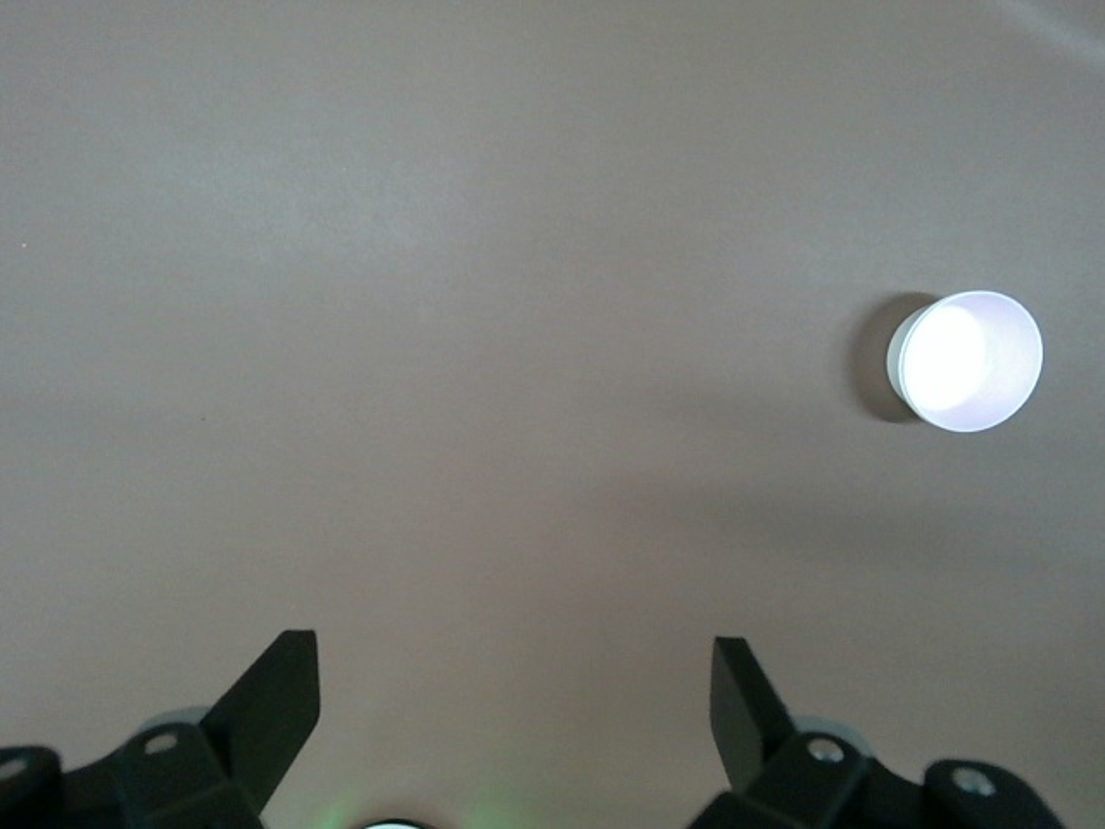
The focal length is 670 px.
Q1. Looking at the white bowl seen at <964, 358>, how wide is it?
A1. 12.6cm

